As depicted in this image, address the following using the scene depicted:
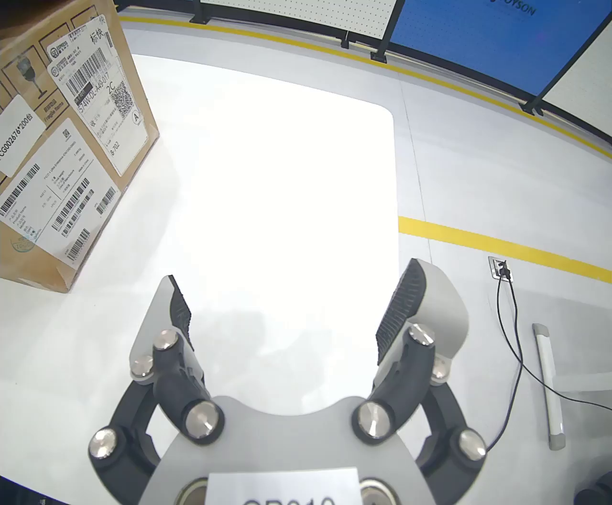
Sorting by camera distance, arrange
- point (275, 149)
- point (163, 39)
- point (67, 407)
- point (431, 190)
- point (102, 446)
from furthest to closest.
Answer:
point (163, 39) > point (431, 190) > point (275, 149) > point (67, 407) > point (102, 446)

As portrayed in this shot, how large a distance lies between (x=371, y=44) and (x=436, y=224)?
1.755m

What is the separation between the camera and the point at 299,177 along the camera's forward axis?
305 mm

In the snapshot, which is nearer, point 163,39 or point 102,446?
point 102,446

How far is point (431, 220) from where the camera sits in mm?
1089

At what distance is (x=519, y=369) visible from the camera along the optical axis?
784 millimetres

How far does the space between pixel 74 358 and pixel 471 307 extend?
1126 mm

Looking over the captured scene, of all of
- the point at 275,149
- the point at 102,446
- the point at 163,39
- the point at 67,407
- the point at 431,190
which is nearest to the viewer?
the point at 102,446

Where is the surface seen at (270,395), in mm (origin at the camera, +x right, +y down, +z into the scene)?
(-25, 125, 199)

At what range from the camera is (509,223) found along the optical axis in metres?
1.172

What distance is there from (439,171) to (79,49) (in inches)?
59.60

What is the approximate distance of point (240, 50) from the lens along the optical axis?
64.54 inches

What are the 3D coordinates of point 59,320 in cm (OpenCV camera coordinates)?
(-22.1, 6.2, 20.0)

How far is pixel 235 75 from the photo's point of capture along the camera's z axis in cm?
39.1

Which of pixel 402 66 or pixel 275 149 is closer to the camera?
pixel 275 149

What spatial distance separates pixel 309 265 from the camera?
0.831 ft

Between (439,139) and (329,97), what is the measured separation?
56.06 inches

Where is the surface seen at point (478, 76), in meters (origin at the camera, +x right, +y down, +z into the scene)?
(1.542, -1.507, 1.793)

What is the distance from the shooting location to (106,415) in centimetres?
17.7

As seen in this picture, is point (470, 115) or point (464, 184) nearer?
point (464, 184)

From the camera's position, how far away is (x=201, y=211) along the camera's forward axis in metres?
0.265

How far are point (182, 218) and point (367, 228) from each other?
0.217 m

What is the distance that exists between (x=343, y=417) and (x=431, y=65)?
266.7cm
